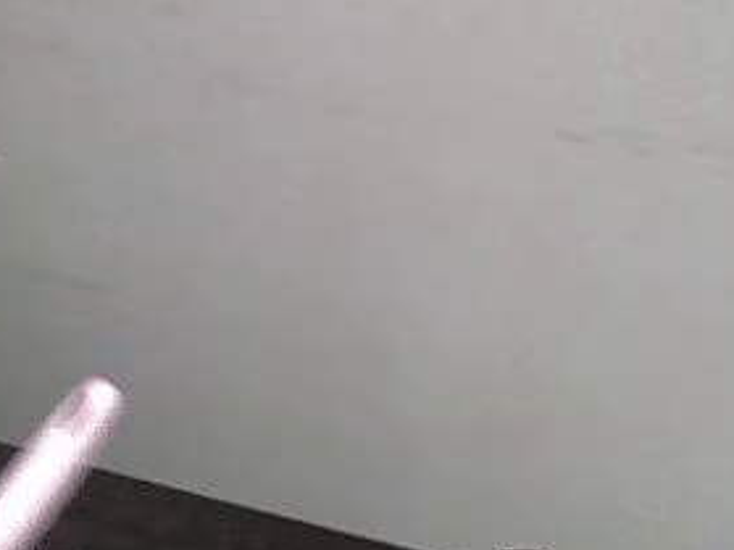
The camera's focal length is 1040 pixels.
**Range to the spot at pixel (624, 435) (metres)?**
0.810 meters

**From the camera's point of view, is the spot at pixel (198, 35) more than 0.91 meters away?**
no

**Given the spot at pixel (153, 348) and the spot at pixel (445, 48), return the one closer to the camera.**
the spot at pixel (445, 48)

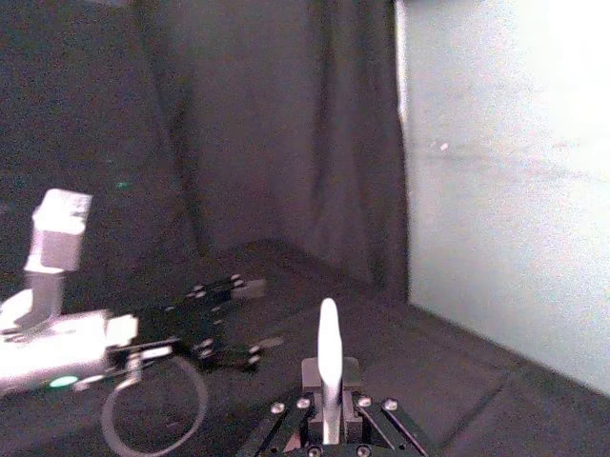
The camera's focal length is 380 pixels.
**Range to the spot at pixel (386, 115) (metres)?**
0.802 meters

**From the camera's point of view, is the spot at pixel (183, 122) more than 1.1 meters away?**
no

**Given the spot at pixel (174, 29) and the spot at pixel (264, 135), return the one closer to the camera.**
the spot at pixel (174, 29)

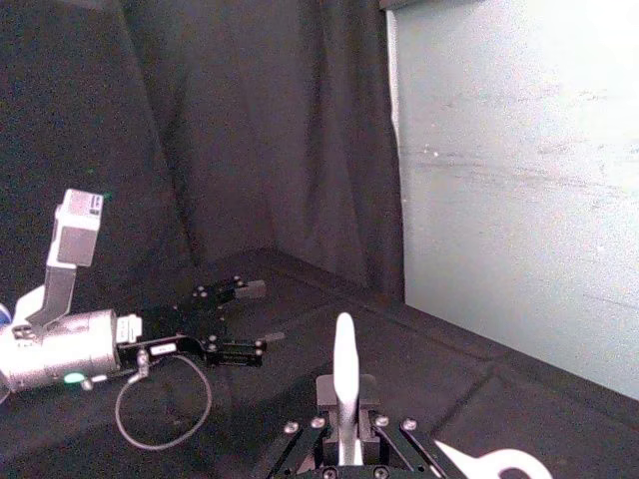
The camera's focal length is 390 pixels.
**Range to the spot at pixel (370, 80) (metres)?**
0.824 meters

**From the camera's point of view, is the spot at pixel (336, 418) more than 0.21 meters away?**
no

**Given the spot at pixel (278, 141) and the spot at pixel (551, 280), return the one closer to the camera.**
the spot at pixel (551, 280)

